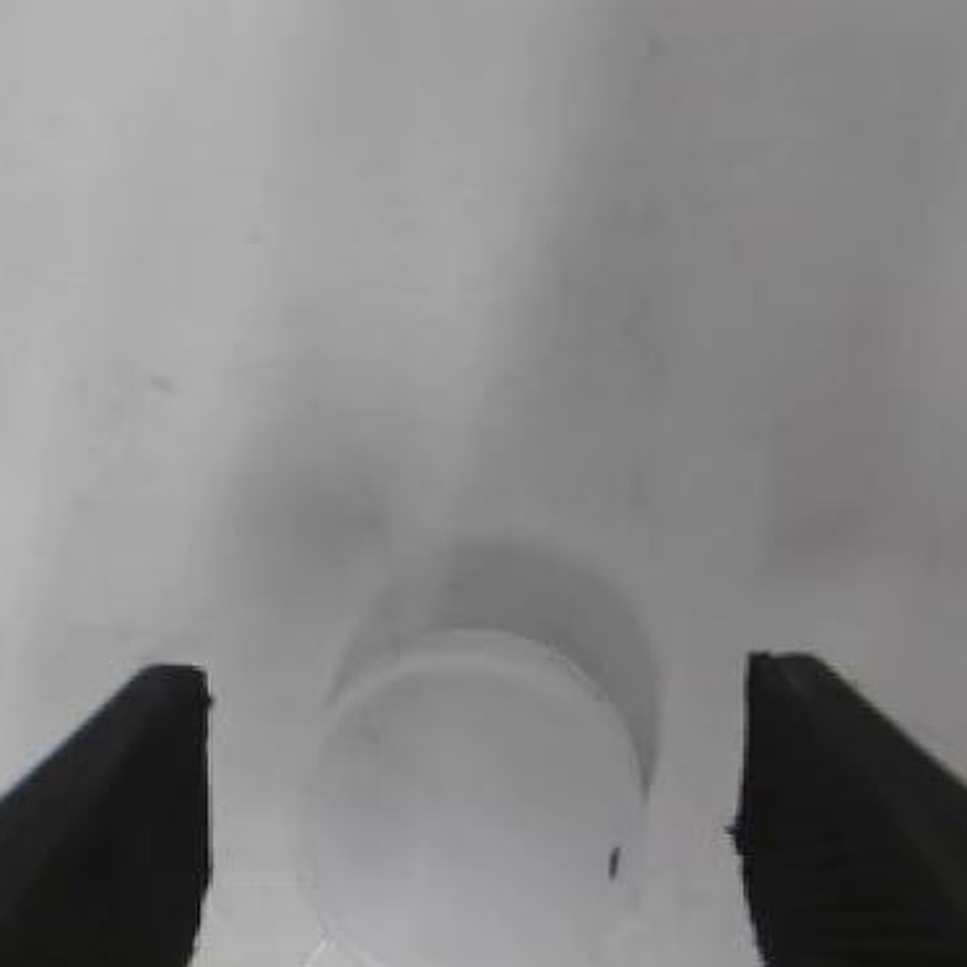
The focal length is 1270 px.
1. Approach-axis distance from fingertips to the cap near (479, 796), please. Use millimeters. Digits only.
13
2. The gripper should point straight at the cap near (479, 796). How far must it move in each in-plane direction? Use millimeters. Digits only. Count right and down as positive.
(0, 15)
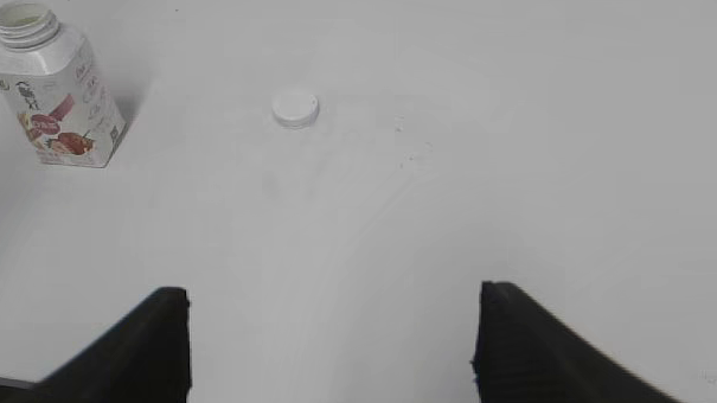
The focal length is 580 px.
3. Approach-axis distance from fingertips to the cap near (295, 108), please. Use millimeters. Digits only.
380
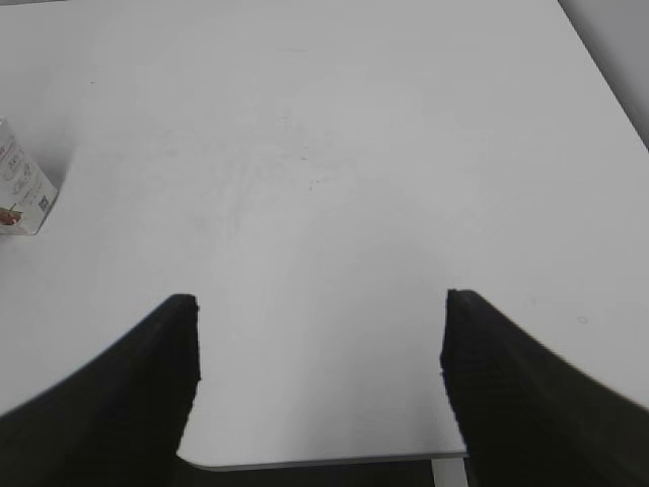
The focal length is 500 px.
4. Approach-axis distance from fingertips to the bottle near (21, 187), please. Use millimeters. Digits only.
294
